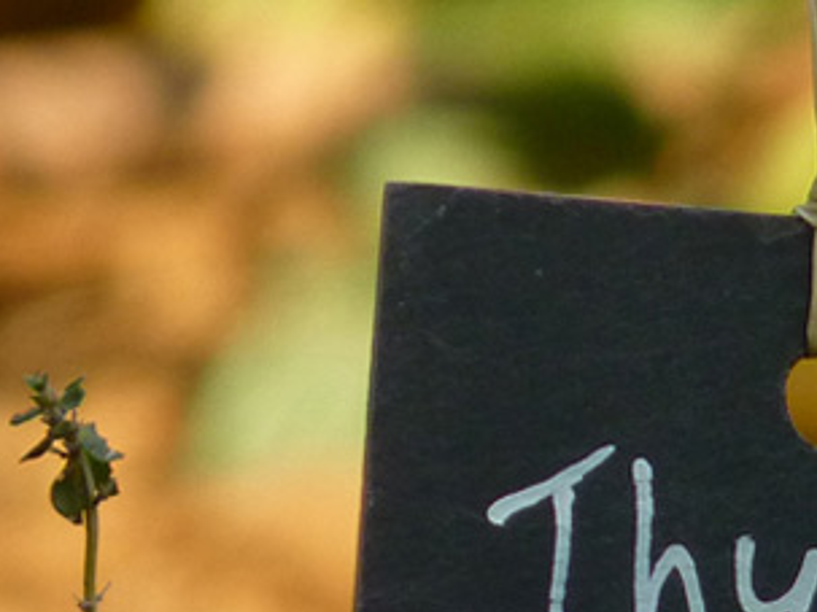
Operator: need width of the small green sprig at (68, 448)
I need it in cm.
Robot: 0.9 centimeters
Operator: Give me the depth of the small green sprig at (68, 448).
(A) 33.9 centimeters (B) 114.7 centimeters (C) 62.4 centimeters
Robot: (A) 33.9 centimeters
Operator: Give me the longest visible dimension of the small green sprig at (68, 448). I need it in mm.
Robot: 15 millimeters
